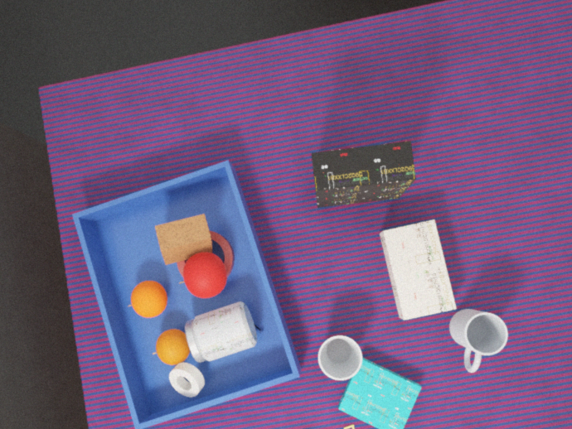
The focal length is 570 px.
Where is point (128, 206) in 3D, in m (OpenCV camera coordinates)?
(-0.297, -0.015, 1.069)

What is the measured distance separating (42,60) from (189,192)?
1.166 metres

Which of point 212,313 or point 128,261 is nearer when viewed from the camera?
point 212,313

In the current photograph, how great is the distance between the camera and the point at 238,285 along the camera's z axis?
3.483ft

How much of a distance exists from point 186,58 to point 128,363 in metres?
0.593

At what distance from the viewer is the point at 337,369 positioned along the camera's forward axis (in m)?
0.989

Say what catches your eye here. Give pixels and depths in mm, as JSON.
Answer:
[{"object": "jar", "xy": [220, 332], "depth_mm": 968}, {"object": "box", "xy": [363, 174], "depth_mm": 865}]

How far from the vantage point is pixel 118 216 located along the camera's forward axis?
109.2 cm

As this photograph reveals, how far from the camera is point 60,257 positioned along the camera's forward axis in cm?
147.5

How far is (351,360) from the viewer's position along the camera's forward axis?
39.46 inches

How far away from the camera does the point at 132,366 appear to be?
3.383 ft

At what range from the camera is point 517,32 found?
42.60 inches

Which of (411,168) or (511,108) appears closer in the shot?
(411,168)

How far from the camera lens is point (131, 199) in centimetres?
102.1

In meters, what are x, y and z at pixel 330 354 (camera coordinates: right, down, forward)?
(0.081, 0.258, 1.034)

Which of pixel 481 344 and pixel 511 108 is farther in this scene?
pixel 511 108

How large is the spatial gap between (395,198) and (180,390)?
52.7 cm

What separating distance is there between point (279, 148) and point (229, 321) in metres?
0.343
